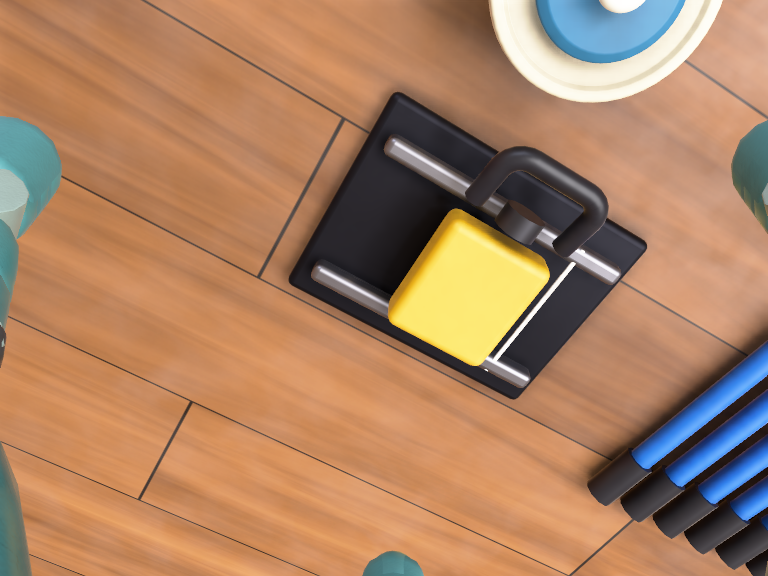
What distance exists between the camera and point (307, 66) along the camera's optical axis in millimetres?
337

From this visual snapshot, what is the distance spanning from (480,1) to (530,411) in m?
0.273

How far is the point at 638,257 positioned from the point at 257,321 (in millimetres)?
249

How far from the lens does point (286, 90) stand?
343mm

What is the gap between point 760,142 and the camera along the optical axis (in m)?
0.106

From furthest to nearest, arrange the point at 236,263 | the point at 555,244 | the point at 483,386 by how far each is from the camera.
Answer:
1. the point at 483,386
2. the point at 236,263
3. the point at 555,244

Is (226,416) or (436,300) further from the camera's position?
(226,416)

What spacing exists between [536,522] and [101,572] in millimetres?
387

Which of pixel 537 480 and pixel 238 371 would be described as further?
pixel 537 480

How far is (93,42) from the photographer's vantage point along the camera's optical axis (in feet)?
1.106

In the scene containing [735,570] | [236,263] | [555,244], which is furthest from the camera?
[735,570]

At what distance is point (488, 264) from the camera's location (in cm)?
32.7

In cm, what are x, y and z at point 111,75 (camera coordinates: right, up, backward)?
(-15.5, 12.1, -34.5)

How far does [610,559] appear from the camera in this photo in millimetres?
505

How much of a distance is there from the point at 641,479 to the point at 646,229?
0.617 ft

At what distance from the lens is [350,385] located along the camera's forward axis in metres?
0.436

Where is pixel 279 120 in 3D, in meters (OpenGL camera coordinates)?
(-0.060, 0.097, -0.352)

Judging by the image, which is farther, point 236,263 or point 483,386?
point 483,386

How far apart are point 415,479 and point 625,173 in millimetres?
273

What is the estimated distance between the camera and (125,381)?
445mm

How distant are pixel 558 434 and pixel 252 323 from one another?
23.6cm

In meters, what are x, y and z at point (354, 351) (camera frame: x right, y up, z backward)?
(-0.021, -0.044, -0.423)

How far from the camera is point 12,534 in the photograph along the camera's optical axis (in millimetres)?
58
